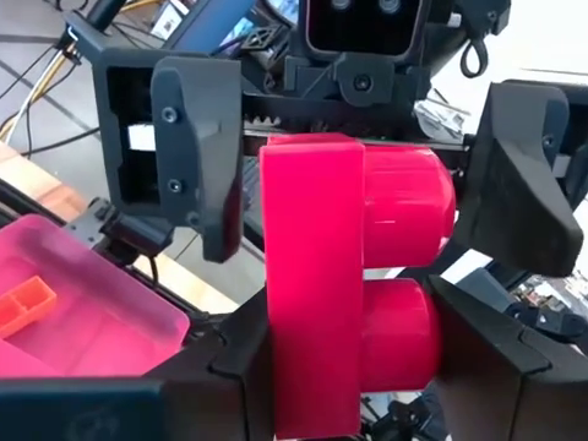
Prompt: I want to know how far the spot at (42, 86) is from the camera. I need it in cm. Number only.
Response: 109.9

Prompt: I want to know how far the spot at (48, 152) is from the camera. I need it in cm. Number only.
Response: 223.5

Prompt: I want to know how far the spot at (562, 271) is from the camera. I need it in cm. Number only.
Response: 8.2

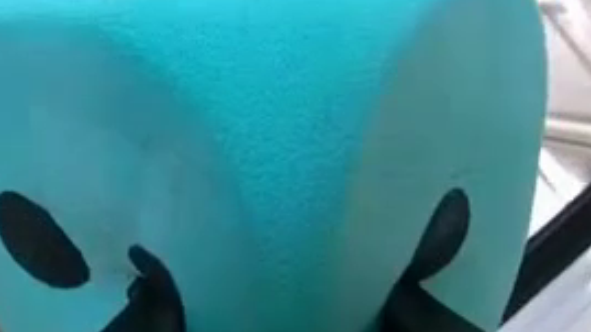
Prompt: I want to know how far the spot at (506, 267) is from the camera. I need it in cm. Number only.
Response: 12.8

Prompt: I want to know how far the spot at (407, 86) is from the camera. I need it in cm. Number only.
Response: 9.1

Prompt: I want to know how far the spot at (473, 196) is from the camera. I need it in cm. Number only.
Response: 11.0

